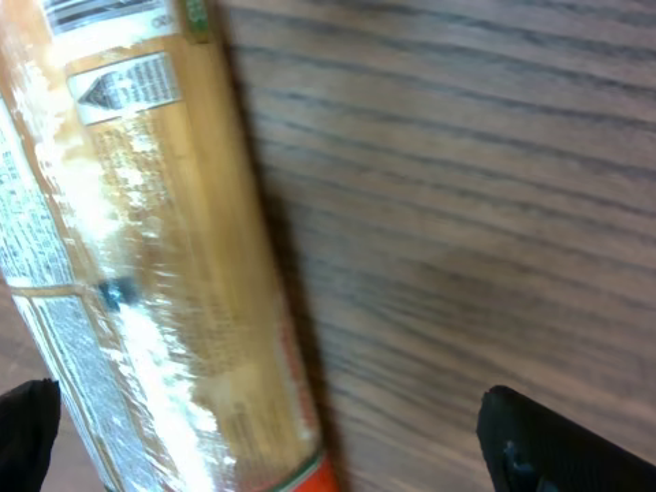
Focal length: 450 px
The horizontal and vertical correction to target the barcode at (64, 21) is 4.5cm to the left and 7.6cm up.
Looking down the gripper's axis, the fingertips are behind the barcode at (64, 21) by 3.7cm.
